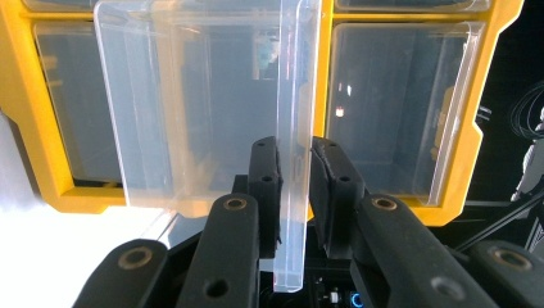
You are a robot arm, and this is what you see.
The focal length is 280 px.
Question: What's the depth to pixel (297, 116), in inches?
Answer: 3.7 inches.

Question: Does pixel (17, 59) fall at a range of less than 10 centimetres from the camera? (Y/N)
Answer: N.

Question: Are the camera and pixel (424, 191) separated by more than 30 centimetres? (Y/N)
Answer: N.

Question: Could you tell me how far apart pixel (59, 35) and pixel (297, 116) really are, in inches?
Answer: 6.9 inches.

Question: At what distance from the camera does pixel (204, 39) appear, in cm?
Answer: 16.5 centimetres.

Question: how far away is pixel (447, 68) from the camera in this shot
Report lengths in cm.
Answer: 17.3 centimetres.

